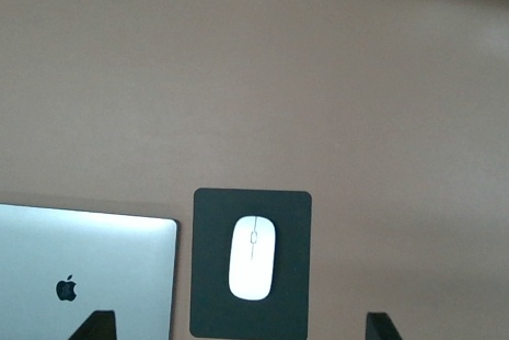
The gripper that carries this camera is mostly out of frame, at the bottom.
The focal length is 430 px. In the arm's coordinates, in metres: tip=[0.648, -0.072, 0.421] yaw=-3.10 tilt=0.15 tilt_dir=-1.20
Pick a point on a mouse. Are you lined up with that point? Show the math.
Mouse: pixel (253, 250)
Where the gripper would land: (275, 235)
Offset right in the picture ≈ -0.030 m
Offset up in the picture ≈ -0.019 m
Picture right, in the arm's axes = (cos(yaw), sin(yaw)) = (cos(-3.10), sin(-3.10)) = (-0.999, -0.042)
Picture up, in the arm's axes = (-sin(yaw), cos(yaw)) = (0.042, -0.999)
Move = offset right · picture right + offset up · picture up = -0.030 · (-0.999, -0.042) + (-0.019) · (0.042, -0.999) = (0.029, 0.020) m
Target = tip + move = (0.648, -0.072) + (0.029, 0.020) = (0.677, -0.052) m
Distance to move = √(0.029² + 0.020²) = 0.035 m
Lined up (within 0.02 m)? 0.035 ≥ 0.02, so no
